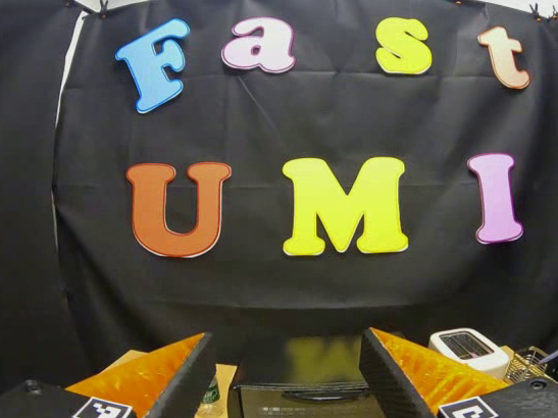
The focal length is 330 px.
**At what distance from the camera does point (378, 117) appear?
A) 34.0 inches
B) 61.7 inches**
A) 34.0 inches

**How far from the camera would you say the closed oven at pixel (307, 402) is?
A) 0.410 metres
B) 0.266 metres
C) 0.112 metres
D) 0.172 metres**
A) 0.410 metres

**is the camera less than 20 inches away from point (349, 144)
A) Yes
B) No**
B) No

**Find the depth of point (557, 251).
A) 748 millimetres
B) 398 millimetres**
A) 748 millimetres

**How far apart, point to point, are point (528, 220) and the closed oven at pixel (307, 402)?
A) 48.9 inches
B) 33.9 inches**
B) 33.9 inches

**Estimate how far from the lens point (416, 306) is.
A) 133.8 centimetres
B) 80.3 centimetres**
B) 80.3 centimetres

